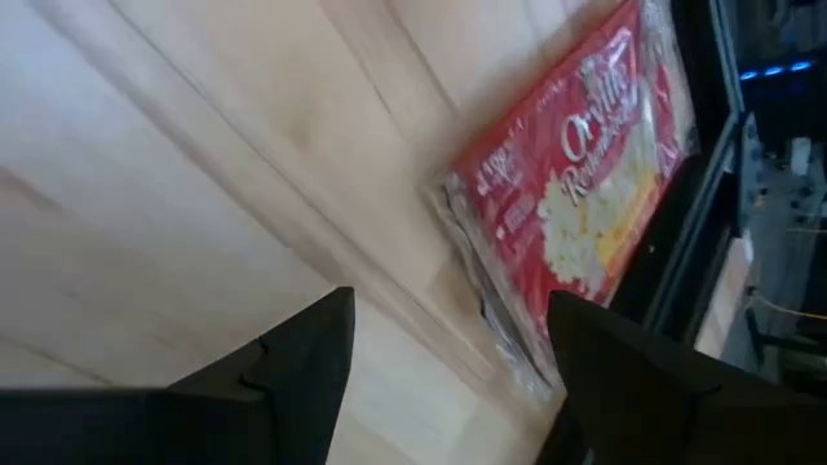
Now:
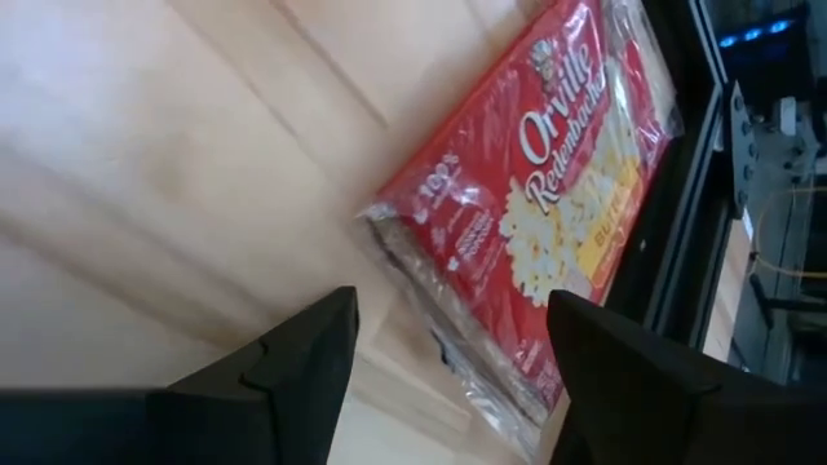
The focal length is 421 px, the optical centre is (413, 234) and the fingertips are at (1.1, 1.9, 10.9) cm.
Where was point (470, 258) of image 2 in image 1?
[513, 231]
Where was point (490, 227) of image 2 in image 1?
[531, 208]
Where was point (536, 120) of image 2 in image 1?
[576, 123]
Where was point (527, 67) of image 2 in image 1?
[574, 78]
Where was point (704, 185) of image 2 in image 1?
[713, 201]
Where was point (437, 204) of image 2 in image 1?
[494, 181]
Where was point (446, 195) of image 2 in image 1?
[502, 175]
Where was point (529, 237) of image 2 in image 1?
[560, 222]
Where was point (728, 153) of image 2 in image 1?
[737, 175]
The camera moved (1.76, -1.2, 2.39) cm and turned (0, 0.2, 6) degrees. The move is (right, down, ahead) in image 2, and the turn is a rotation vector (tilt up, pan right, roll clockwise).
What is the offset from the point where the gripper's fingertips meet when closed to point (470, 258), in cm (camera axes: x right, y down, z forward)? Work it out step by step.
In image 1: (513, 231)
Lens distortion: small
Without the rotation = (513, 231) rotated by (0, -0.2, -6) degrees = (511, 221)
Parallax in x = 511 - 470 = 41 px
Pixels from centre = 511 - 413 = 98 px
Depth = (focal length · move right - pixels from centre · move ahead) / parallax = (421 · 1.76 - 98 · 2.39) / 41 = (740.96 - 234.22) / 41 = 506.74 / 41 = 12.4 cm
Right of the camera = (x - centre x) · depth / focal length = (470 - 413) · 12.4 / 421 = 1.7 cm
Down from the camera = (y - centre y) · depth / focal length = (258 - 234) · 12.4 / 421 = 0.7 cm
From the fingertips = (right, down, depth) - fingertips = (1.7, 0.7, 12.4) - (1.1, 1.9, 10.9) = (0.6, -1.2, 1.5) cm
Between the fingers? no
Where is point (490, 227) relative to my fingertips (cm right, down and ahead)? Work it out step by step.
In image 1: (531, 208)
Lens distortion: small
Without the rotation = (531, 208) rotated by (0, -0.2, -6) degrees = (526, 196)
Parallax in x = 526 - 490 = 36 px
Pixels from centre = 526 - 413 = 113 px
Depth = (focal length · move right - pixels from centre · move ahead) / parallax = (421 · 1.76 - 113 · 2.39) / 36 = (740.96 - 270.07) / 36 = 470.89 / 36 = 13.1 cm
Right of the camera = (x - centre x) · depth / focal length = (490 - 413) · 13.1 / 421 = 2.4 cm
Down from the camera = (y - centre y) · depth / focal length = (227 - 234) · 13.1 / 421 = -0.2 cm
From the fingertips = (right, down, depth) - fingertips = (2.4, -0.2, 13.1) - (1.1, 1.9, 10.9) = (1.3, -2.1, 2.2) cm
Between the fingers? no
